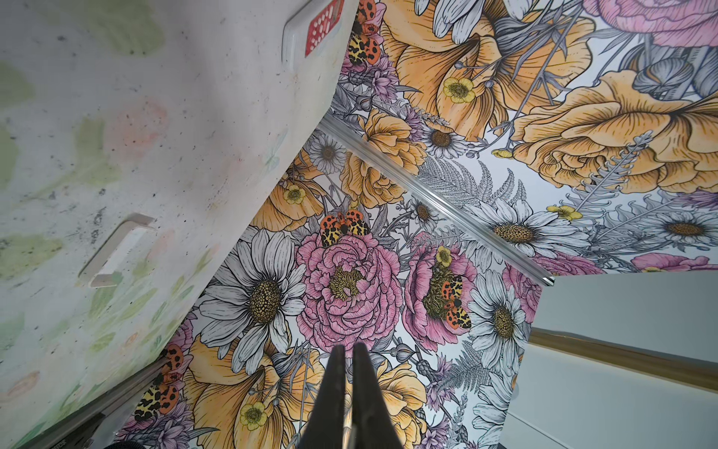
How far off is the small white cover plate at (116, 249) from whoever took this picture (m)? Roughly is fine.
Approx. 0.21 meters

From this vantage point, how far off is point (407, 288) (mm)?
Approx. 791 millimeters

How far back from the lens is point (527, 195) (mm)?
Approx. 655 millimeters

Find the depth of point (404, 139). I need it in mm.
Approx. 712 millimeters

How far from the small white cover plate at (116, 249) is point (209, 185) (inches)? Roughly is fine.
Approx. 5 inches

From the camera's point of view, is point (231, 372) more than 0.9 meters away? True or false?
False

